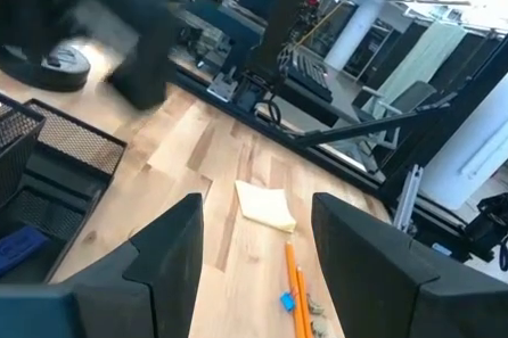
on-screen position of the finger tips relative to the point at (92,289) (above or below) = above
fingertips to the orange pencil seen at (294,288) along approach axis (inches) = 8.7
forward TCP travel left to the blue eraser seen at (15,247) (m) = 0.123
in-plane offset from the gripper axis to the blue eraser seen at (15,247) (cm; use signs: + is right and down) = (-16.0, 10.3)
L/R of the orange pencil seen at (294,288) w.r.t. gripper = right
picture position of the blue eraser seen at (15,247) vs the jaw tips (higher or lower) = lower
